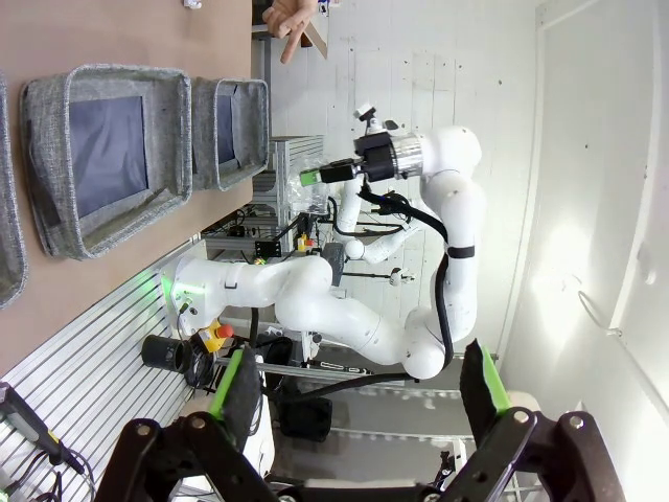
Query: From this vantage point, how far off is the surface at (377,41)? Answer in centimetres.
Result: 312.7
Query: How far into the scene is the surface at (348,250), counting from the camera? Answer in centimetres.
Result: 196.4
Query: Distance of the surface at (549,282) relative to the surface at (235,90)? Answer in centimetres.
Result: 292.2
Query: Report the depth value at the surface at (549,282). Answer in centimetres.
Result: 285.6
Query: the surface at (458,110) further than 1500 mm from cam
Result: Yes
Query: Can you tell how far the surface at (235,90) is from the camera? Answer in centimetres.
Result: 84.4
